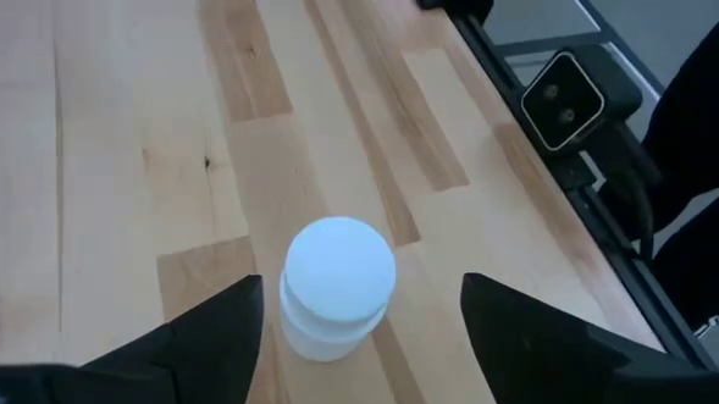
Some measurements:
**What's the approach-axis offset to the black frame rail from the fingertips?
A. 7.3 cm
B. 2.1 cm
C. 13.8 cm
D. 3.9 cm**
A

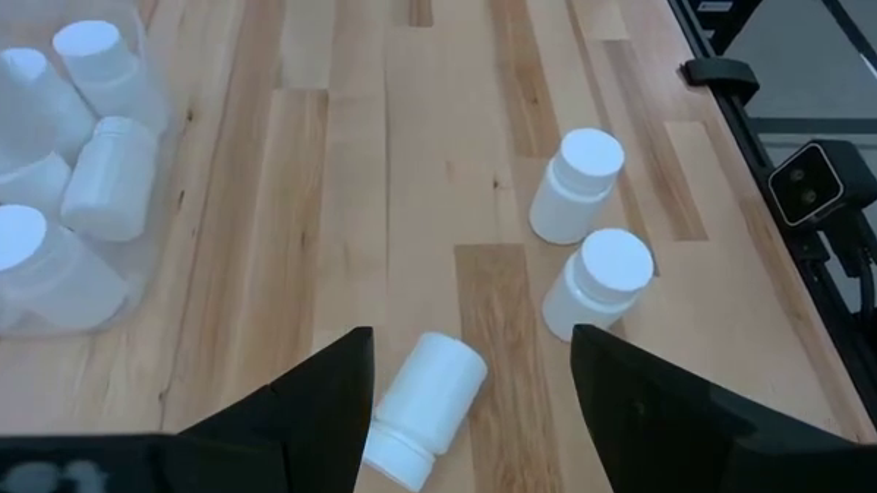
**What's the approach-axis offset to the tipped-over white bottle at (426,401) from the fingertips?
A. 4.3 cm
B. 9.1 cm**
B

